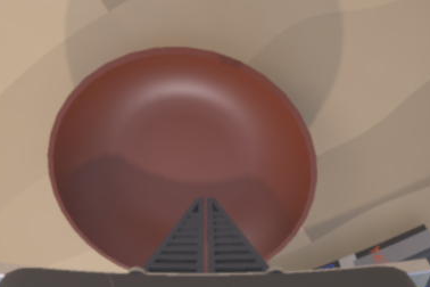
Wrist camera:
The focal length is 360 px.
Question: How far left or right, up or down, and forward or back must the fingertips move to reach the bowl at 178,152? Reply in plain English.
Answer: I can touch the bowl at 178,152 with my fingertips by moving 1.3 cm to the left, 0.0 cm up and 4.5 cm forward.

